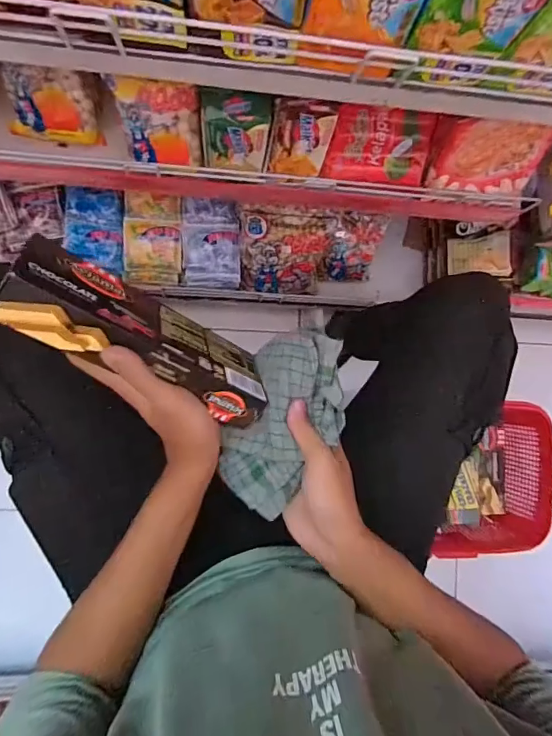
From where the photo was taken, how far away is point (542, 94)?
402 mm

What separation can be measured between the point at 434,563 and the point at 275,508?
2.781 ft

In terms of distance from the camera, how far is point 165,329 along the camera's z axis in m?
0.365

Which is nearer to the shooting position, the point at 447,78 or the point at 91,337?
the point at 91,337

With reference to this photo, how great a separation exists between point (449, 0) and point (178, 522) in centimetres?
43.1

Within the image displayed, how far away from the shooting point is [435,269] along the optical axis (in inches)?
34.65

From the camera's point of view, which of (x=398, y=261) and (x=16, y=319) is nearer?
(x=16, y=319)

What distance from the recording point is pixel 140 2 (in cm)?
32.0

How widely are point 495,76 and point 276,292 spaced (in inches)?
20.57

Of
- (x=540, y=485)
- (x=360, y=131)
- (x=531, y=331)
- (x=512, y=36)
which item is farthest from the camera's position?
(x=531, y=331)

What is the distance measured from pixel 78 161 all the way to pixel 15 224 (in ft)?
0.613

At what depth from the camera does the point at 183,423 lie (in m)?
0.342

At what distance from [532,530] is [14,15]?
1.062 meters

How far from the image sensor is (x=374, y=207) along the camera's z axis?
2.612 ft

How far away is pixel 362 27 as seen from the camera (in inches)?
13.20

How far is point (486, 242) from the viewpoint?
0.863 m

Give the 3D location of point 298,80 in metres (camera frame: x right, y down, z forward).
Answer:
(0.020, -0.257, 0.401)

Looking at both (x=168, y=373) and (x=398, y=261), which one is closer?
(x=168, y=373)

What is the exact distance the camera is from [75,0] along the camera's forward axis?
31.6 centimetres

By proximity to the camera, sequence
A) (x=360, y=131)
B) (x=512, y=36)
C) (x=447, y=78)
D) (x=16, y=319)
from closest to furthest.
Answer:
1. (x=16, y=319)
2. (x=512, y=36)
3. (x=447, y=78)
4. (x=360, y=131)

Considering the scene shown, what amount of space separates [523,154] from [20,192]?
746 millimetres

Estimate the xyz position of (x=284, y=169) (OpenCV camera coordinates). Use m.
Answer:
(0.011, -0.255, 0.577)

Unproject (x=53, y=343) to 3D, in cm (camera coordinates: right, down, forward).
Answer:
(-15.4, -1.7, 31.1)
